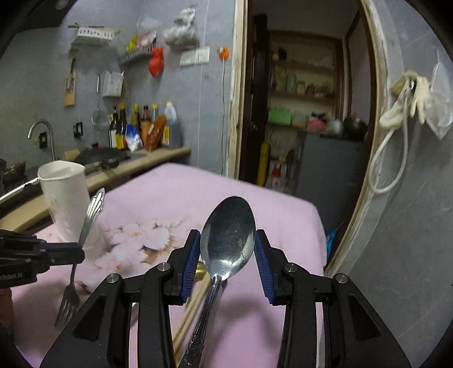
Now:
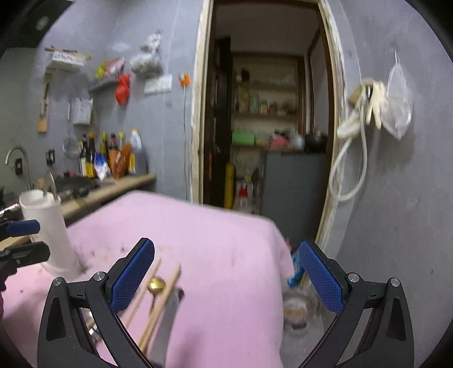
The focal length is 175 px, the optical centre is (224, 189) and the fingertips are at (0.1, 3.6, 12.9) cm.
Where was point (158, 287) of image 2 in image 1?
[200, 271]
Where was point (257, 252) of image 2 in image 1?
[304, 239]
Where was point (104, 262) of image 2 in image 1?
[134, 239]
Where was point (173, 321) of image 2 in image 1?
[213, 314]
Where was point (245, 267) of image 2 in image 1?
[292, 255]
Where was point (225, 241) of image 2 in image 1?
[270, 224]
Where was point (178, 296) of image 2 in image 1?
[221, 285]
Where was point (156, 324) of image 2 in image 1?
[194, 319]
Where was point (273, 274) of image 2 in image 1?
[319, 263]
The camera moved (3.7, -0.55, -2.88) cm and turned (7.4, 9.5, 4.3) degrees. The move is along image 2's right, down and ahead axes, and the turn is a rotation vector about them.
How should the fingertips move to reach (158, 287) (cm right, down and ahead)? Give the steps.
In image 1: (200, 271)
Lens distortion: too large to triangulate
Depth by eye ≈ 20.2 cm
Right of the camera ≈ -9.1 cm
Down from the camera ≈ 13.6 cm
Offset = (right, down, depth) - fingertips = (-9.1, 13.6, 20.2) - (0.1, 3.6, 12.9) = (-9.2, 10.0, 7.3) cm
Between the fingers? no
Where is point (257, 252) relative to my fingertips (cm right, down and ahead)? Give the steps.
In image 1: (304, 239)
Lens distortion: too large to triangulate
Depth by eye ≈ 30.3 cm
Right of the camera ≈ 6.1 cm
Down from the camera ≈ 11.8 cm
Offset = (right, down, depth) - fingertips = (6.1, 11.8, 30.3) - (0.1, 3.6, 12.9) = (6.0, 8.2, 17.4) cm
Between the fingers? no
